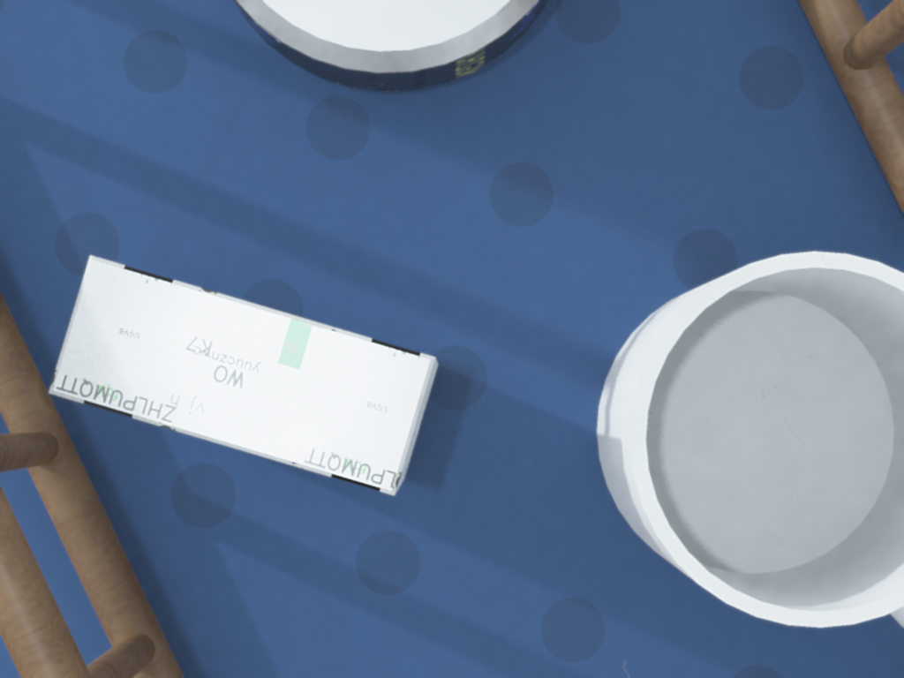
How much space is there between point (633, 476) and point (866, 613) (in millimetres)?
51

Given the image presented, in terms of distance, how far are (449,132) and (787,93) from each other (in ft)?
0.263

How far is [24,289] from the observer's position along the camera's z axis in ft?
1.495

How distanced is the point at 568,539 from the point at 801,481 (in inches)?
2.19

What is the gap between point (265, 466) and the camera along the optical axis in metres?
0.454

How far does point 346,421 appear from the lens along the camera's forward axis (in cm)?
37.5

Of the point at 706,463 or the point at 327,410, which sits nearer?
the point at 327,410

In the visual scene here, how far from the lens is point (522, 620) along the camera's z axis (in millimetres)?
453

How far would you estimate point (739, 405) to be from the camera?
45.1 cm

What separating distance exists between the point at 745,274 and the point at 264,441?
3.87 inches

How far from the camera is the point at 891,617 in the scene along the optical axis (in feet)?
1.488

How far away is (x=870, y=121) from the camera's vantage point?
0.445 metres

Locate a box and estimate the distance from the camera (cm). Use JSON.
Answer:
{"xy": [244, 375], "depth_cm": 37.5}

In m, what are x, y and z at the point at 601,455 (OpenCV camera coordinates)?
(0.035, 0.027, 0.447)

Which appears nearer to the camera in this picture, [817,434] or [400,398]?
[400,398]

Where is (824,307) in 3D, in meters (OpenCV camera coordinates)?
(0.086, -0.007, 0.448)

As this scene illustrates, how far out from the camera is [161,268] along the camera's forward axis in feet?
1.496

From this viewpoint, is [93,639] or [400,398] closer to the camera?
[400,398]
